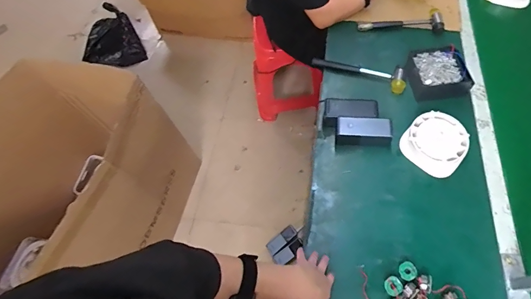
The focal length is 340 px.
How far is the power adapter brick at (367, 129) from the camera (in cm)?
80.5
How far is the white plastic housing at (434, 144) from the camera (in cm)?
79.0
